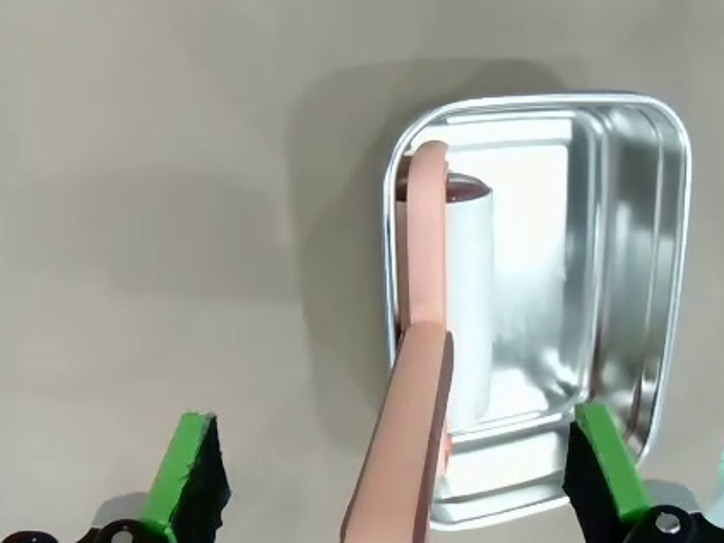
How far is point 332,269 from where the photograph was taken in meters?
0.271

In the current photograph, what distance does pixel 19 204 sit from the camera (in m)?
0.235

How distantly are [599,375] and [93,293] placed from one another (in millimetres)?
249

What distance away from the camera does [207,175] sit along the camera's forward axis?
247 millimetres

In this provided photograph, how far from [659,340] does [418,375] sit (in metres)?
0.136

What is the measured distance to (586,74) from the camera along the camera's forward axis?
0.262m

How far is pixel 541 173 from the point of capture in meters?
0.273

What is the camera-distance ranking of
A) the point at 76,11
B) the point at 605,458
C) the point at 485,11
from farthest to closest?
the point at 485,11, the point at 76,11, the point at 605,458

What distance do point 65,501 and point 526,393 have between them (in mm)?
247

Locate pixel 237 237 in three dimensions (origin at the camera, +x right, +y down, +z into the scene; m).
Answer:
(-0.053, -0.014, 0.258)

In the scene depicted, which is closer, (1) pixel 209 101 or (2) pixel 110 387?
(1) pixel 209 101

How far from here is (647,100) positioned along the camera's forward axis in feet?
0.692

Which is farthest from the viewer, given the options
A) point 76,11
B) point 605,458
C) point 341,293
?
point 341,293

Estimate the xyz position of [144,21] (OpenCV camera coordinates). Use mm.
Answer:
(-87, -98, 222)

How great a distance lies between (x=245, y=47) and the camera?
9.17 inches

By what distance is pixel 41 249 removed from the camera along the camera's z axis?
243mm

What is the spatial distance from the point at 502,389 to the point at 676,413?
131mm

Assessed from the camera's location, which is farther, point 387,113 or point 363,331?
point 363,331

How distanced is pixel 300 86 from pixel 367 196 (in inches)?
2.14

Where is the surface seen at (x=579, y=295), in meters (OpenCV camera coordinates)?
(0.108, 0.012, 0.297)

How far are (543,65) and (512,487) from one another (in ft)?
0.639

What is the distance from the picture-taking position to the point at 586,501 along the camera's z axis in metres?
0.119

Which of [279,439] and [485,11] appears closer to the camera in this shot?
[485,11]
